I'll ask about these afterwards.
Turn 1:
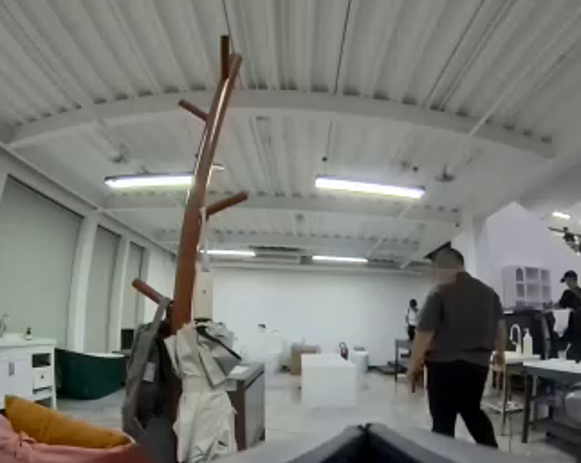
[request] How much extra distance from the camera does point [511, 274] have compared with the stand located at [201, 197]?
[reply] 2.99 m.
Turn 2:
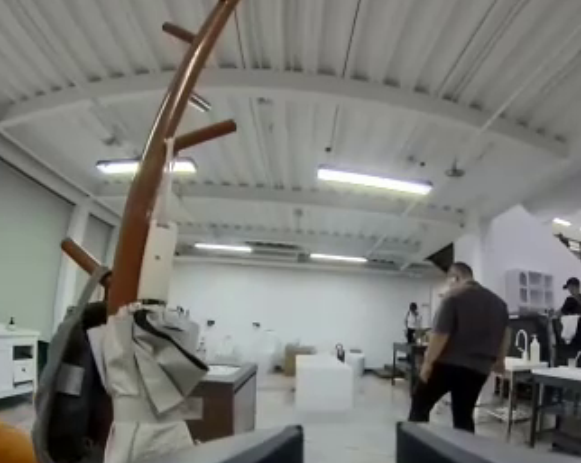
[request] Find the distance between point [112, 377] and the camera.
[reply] 0.19 m.
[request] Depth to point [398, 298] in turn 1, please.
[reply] 4.95 m.
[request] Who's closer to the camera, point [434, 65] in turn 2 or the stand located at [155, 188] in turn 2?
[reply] The stand located at [155, 188] in turn 2.
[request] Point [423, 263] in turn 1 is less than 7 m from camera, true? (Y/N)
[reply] Y.
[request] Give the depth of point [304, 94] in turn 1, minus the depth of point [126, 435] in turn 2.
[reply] 1.90 m.
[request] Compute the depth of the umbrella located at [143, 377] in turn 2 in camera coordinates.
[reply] 0.19 m.
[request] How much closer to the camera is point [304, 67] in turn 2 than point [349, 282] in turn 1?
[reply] 3.24 m.
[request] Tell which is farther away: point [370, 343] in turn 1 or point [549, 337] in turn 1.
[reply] Point [370, 343] in turn 1.
